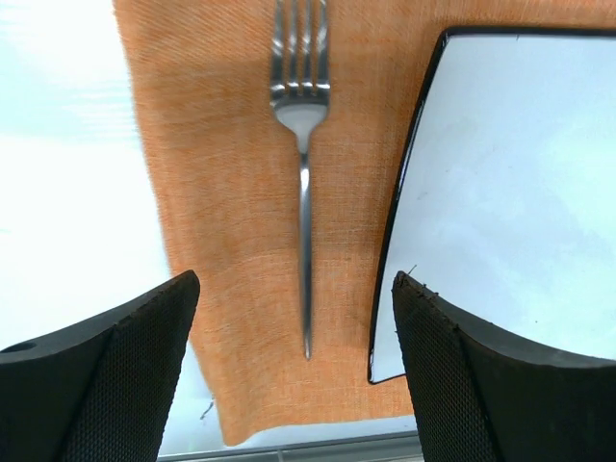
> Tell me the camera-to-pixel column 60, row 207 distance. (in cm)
Approx. 19.6 centimetres.
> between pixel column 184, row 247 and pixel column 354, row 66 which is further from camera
Pixel column 184, row 247.
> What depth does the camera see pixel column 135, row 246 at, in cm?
Approx. 21.4 centimetres.
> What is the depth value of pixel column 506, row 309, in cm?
Approx. 25.2 centimetres.
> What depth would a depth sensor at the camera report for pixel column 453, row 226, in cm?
Approx. 20.9 centimetres.
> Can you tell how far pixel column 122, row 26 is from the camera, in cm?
Approx. 13.9 centimetres.
